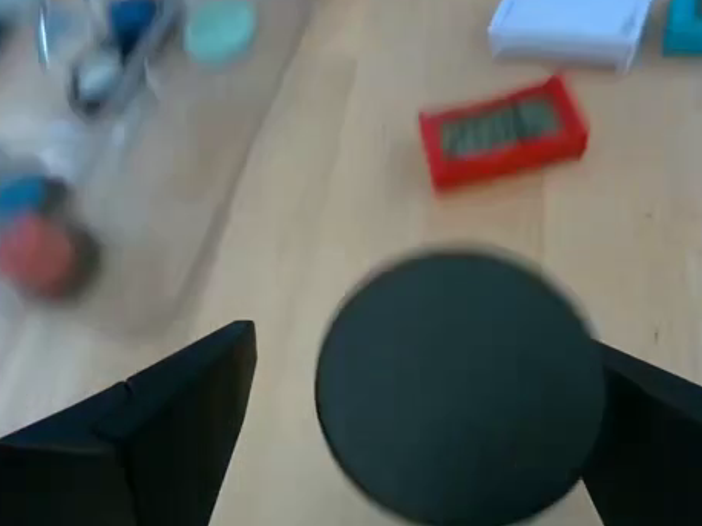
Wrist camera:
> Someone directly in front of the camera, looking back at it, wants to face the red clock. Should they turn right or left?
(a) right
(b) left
(b) left
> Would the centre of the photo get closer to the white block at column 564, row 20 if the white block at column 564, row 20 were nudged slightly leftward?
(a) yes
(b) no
(a) yes
